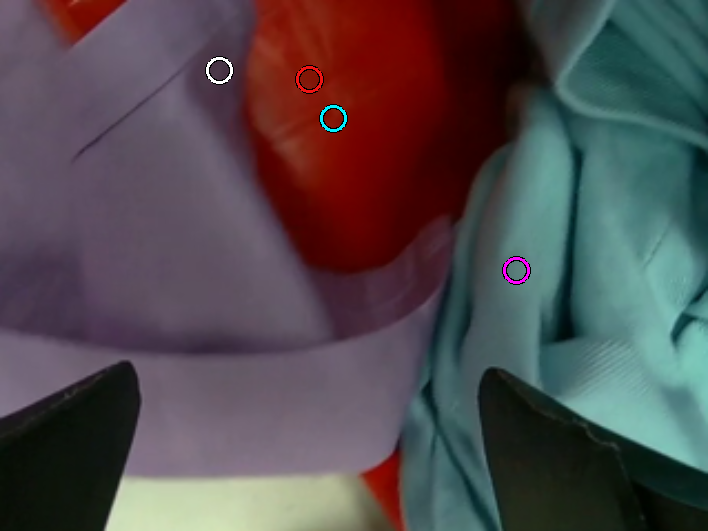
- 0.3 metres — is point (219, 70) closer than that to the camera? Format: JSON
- {"estimate": true}
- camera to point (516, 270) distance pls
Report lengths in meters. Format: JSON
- {"estimate_m": 0.167}
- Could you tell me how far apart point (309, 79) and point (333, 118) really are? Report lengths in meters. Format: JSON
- {"estimate_m": 0.016}
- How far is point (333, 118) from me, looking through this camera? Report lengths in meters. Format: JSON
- {"estimate_m": 0.224}
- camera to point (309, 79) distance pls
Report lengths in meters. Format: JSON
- {"estimate_m": 0.216}
